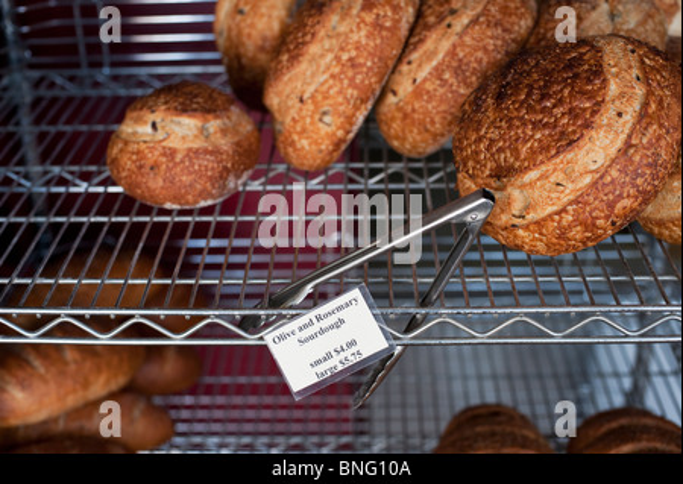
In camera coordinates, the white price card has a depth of 0.713 meters.
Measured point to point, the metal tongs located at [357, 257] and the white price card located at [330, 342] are 0.068 meters apart.
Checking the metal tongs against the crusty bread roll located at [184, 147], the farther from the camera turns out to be the crusty bread roll.
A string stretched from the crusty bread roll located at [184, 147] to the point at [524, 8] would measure 0.327 meters.
